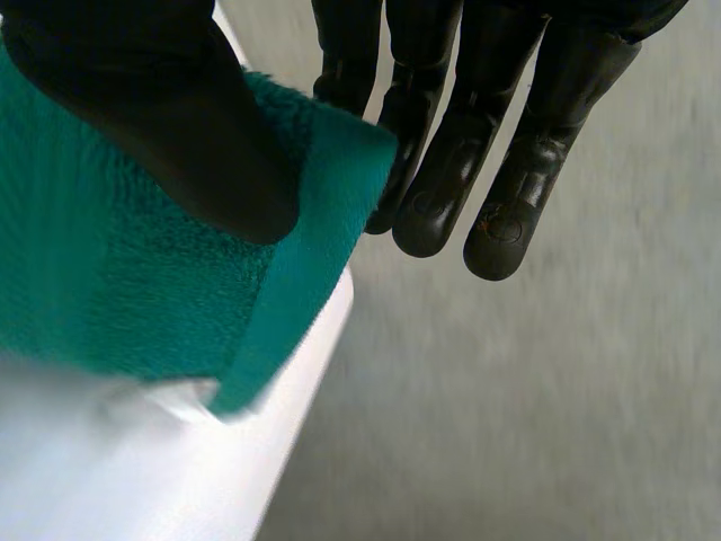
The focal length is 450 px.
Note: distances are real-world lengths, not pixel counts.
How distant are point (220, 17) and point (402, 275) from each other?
416 millimetres

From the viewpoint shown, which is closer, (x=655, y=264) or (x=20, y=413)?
(x=20, y=413)

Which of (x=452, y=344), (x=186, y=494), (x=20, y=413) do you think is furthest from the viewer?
(x=452, y=344)

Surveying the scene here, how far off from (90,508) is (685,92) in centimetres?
66.2

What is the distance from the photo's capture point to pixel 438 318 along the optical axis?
2.244 ft

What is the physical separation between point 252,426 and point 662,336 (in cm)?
59.1

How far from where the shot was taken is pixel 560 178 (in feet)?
1.87

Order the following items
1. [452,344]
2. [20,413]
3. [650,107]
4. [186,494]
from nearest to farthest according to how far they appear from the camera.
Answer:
[20,413], [186,494], [650,107], [452,344]

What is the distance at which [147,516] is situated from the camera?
0.818 ft

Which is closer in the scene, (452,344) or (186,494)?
(186,494)

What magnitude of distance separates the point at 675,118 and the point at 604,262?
192mm

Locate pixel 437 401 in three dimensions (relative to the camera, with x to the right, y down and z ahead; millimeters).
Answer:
(137, 229, 751)

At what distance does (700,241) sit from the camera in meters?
0.57

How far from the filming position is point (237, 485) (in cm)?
32.6

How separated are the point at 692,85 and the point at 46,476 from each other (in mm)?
671

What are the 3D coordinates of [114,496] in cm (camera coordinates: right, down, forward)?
(-12.9, 12.3, 23.4)

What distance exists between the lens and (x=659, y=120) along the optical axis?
1.694 ft

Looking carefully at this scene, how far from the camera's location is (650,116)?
516 mm

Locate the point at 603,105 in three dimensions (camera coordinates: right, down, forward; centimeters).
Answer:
(29.2, -19.1, 52.1)

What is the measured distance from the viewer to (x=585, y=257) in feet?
2.00

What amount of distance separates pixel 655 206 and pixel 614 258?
0.267ft

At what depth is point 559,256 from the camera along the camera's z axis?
0.62 metres

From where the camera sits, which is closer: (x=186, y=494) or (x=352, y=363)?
(x=186, y=494)
